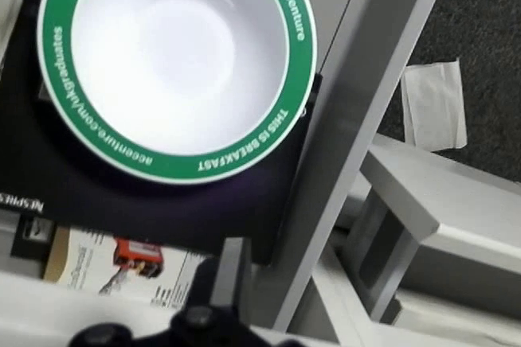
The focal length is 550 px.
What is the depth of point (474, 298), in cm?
49.7
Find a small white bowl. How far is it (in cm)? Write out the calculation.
Location: (178, 40)
Edge pixels: (38, 43), (315, 43)
Apparent span = 315 − 38 = 277 px
Physical span ≈ 16.5 cm
Distance = focal length × physical span ÷ apparent span = 550 × 16.5 ÷ 277 = 32.8 cm
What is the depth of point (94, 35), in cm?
32.3
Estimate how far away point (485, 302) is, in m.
0.500
